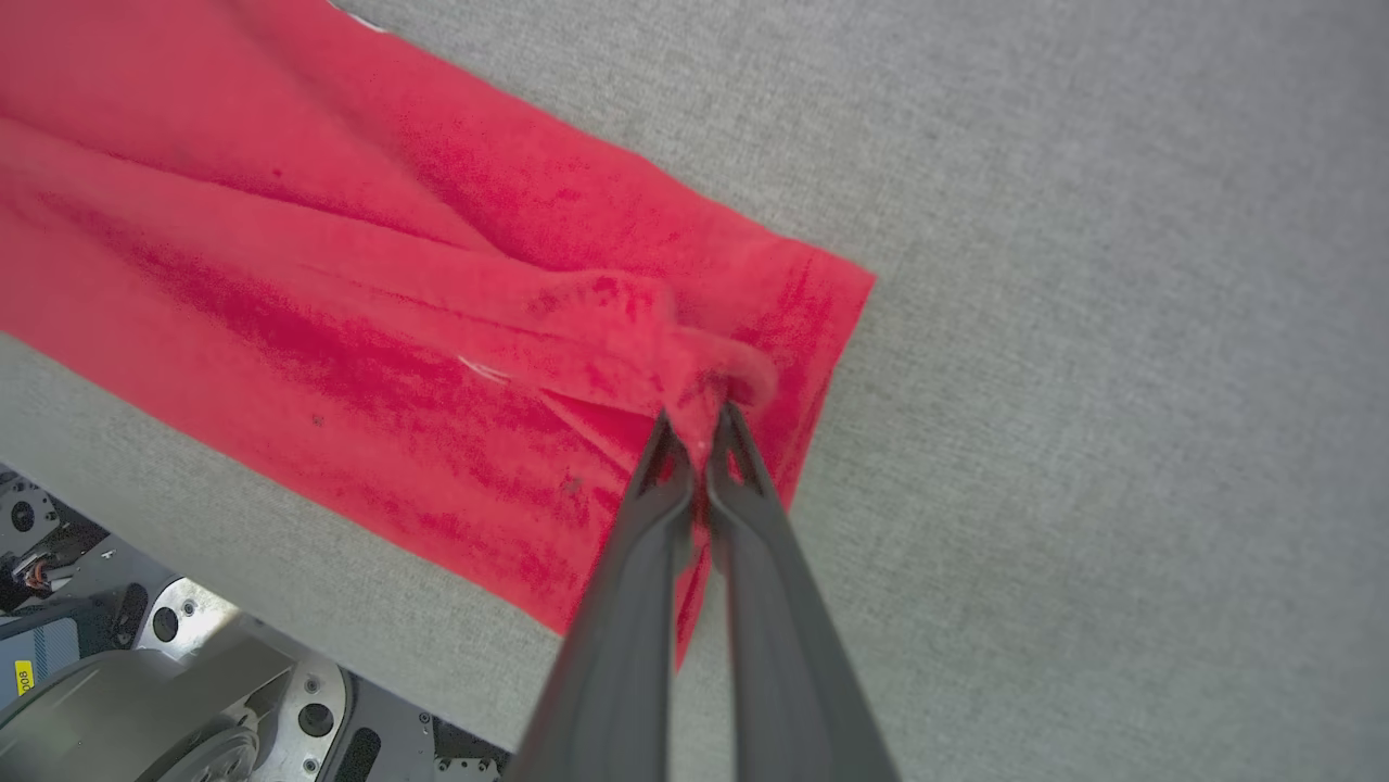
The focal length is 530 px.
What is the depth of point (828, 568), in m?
0.151
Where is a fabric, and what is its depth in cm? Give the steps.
Location: (397, 286)
Opposite edges: (282, 483), (481, 82)
Apparent span = √((481 - 282)² + (483 - 82)²) = 448 px
Actual span ≈ 13.2 cm
Distance from the camera = focal length · actual span / apparent span = 530 · 13.2 / 448 = 15.6 cm
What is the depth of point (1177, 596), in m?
0.146
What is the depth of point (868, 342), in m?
0.145
